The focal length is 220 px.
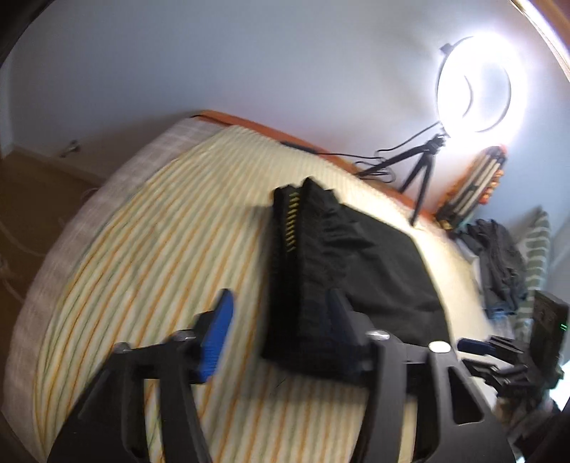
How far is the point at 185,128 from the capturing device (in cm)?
29.7

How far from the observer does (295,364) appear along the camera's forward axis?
12.0cm

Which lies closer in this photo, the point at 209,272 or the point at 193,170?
the point at 209,272

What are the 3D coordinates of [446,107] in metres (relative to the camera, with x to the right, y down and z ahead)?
(0.306, -0.236, 0.261)

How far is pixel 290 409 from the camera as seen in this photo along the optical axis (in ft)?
0.345

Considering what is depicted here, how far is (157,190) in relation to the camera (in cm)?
18.8

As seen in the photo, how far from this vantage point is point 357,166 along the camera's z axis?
436mm

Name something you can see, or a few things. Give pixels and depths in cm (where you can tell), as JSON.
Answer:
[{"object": "black tripod", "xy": [417, 167], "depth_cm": 38.1}, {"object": "ring light", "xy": [474, 82]}, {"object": "pants", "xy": [356, 271]}]

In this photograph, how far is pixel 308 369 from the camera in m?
0.120

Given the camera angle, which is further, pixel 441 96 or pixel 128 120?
pixel 128 120

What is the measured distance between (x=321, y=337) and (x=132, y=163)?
26.0 cm

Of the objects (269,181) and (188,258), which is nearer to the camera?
(188,258)

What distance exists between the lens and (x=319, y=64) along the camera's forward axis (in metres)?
0.312

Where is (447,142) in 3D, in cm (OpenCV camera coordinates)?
(39.5, -22.2, 36.8)

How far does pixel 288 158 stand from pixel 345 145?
17.5cm

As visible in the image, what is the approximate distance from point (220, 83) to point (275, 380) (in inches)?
18.85

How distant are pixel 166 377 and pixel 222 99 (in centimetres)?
46.9

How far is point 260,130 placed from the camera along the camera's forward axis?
0.384 m
